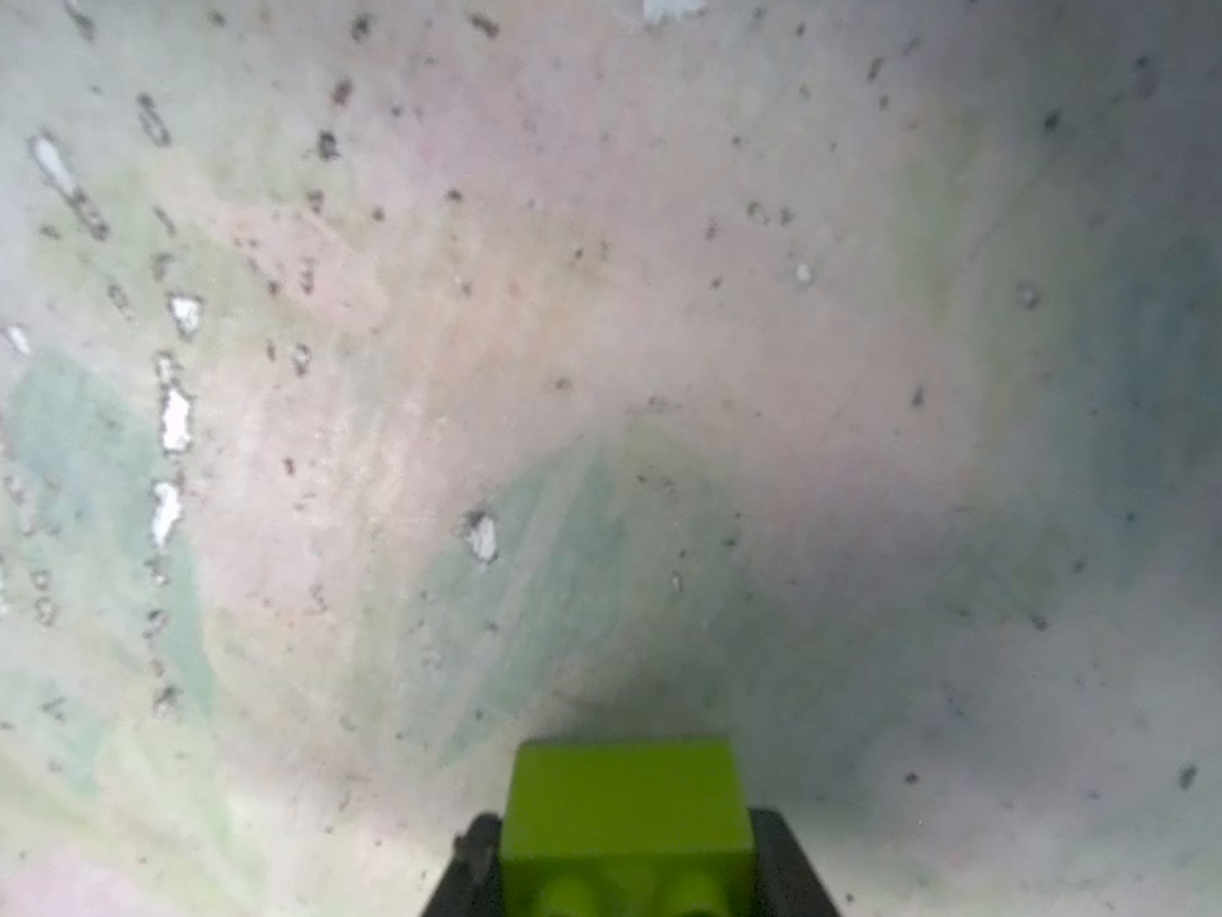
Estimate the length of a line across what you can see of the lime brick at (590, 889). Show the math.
Real size ≈ 2.9 cm
Edge pixels: (503, 889), (751, 889)
Apparent size = 751 - 503 = 248 px
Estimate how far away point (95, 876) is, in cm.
10.6
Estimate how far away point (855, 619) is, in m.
0.10
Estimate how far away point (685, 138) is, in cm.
7.9
